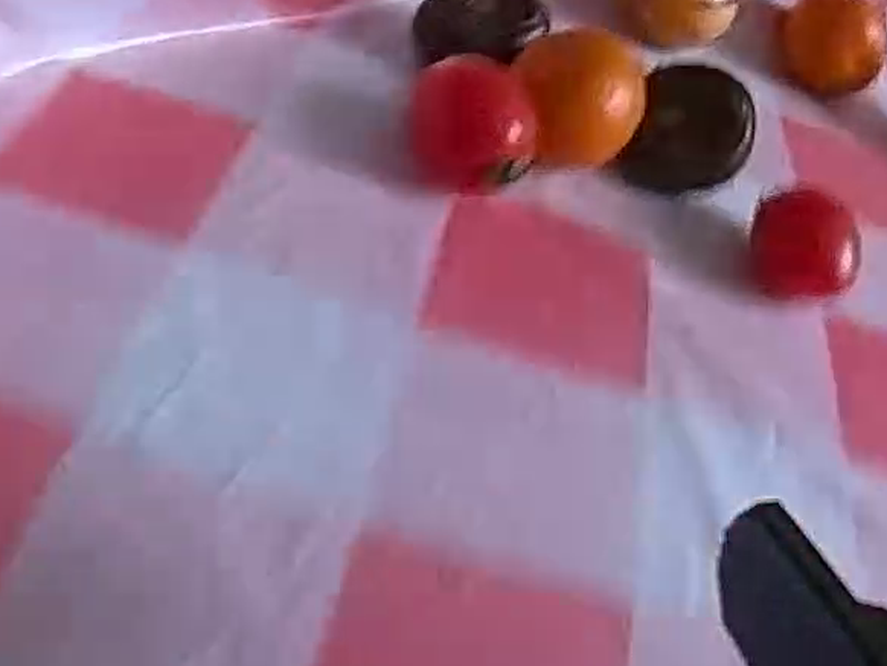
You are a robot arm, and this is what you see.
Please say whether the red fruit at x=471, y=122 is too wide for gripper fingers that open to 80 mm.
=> no
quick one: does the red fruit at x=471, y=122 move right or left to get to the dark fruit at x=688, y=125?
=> right
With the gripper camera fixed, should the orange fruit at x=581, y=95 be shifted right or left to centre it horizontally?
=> left
